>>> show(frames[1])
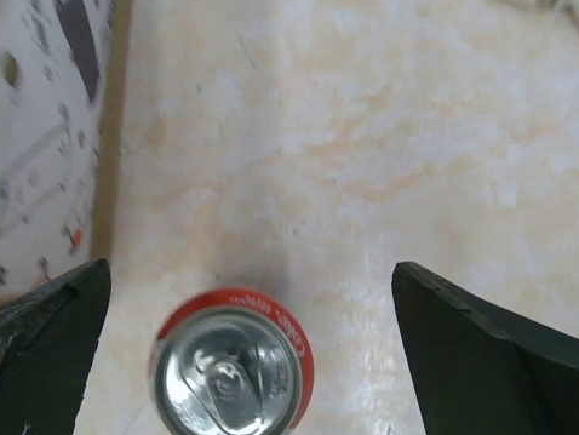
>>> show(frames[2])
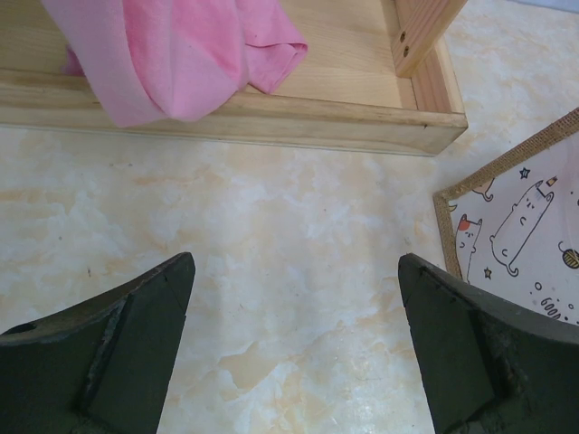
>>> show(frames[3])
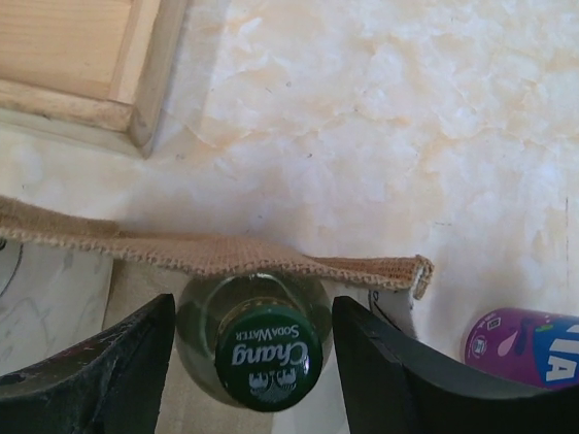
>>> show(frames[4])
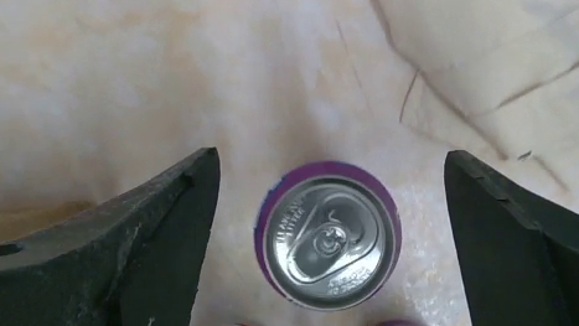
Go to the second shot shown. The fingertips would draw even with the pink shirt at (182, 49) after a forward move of 16 cm.
